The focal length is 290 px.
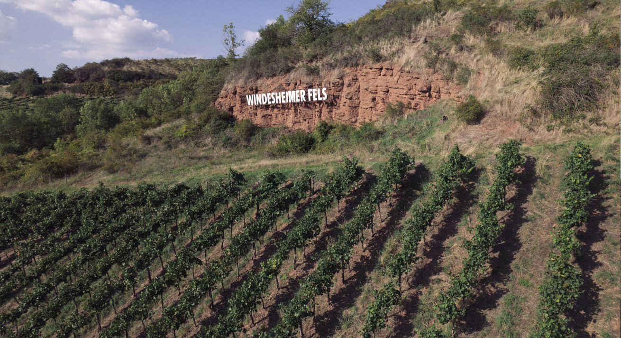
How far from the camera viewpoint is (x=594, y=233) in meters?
9.40

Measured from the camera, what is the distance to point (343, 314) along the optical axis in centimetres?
984

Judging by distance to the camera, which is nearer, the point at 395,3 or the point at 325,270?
the point at 325,270

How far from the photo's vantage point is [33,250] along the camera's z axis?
15.2 meters

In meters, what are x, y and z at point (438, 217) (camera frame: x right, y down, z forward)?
(5.29, 2.00, 12.10)

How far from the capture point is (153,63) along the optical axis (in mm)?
77125

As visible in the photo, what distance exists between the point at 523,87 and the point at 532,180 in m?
6.17

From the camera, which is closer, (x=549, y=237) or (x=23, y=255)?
(x=549, y=237)

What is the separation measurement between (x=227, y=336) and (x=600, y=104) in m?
18.6

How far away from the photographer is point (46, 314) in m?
11.5

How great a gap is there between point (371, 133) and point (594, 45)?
39.9ft

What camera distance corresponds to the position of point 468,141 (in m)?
15.3

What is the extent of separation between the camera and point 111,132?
36.2 m

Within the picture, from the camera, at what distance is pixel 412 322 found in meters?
9.06

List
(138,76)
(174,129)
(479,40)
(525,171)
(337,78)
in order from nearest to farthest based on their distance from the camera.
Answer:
(525,171) → (479,40) → (337,78) → (174,129) → (138,76)

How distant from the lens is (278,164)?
796 inches

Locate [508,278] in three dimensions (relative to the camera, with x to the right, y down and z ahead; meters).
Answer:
(6.24, 3.45, 9.26)

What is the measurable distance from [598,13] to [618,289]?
18.4 m

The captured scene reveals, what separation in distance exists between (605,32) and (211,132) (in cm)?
2904

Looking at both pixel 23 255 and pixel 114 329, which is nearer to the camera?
pixel 114 329

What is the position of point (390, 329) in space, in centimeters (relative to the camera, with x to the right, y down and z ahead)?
(249, 496, 909)

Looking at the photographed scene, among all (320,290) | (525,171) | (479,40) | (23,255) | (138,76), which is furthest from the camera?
(138,76)

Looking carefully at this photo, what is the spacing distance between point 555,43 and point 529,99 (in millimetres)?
4825
